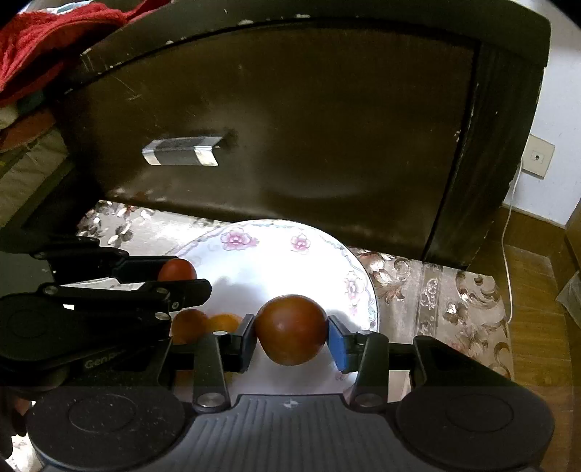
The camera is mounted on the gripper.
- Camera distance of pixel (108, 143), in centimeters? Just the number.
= 25.1
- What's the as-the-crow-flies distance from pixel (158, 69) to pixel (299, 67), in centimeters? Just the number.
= 12.2
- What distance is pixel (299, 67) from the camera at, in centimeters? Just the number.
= 14.0
